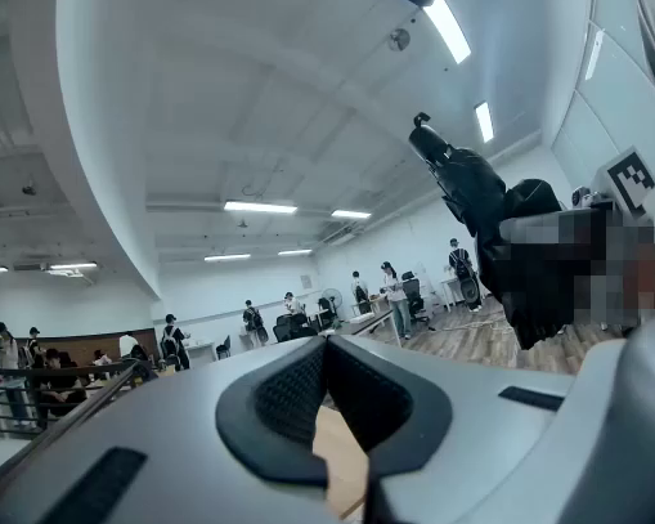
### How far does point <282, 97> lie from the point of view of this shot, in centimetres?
about 192.2 centimetres

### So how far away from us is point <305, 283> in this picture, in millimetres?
about 7038 millimetres

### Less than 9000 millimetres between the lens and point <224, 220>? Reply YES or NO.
YES

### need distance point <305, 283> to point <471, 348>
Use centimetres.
about 554.1 centimetres

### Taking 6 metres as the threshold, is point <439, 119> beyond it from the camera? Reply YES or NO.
NO

